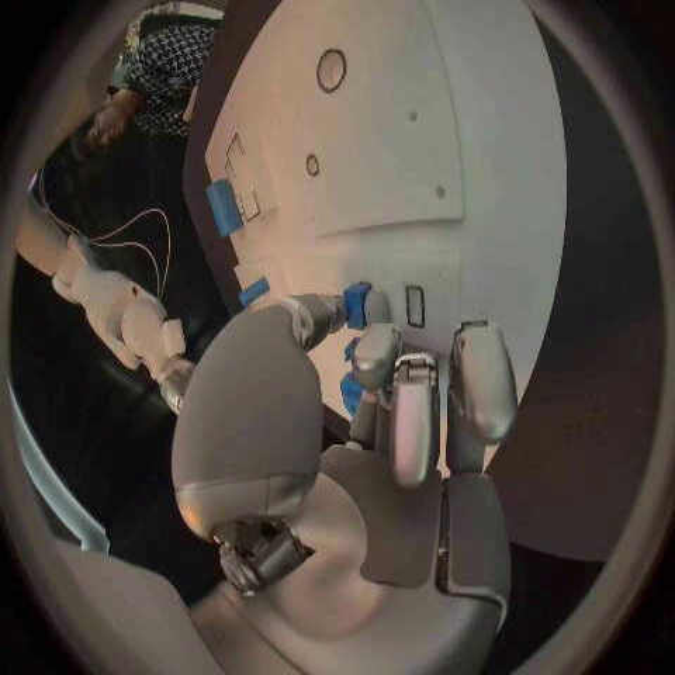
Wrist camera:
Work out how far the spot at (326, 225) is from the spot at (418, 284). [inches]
2.8 in
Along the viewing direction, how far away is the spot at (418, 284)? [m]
0.104 m
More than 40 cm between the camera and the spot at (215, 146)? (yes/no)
no
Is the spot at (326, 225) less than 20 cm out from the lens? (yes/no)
yes
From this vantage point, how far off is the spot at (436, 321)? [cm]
10.6 cm
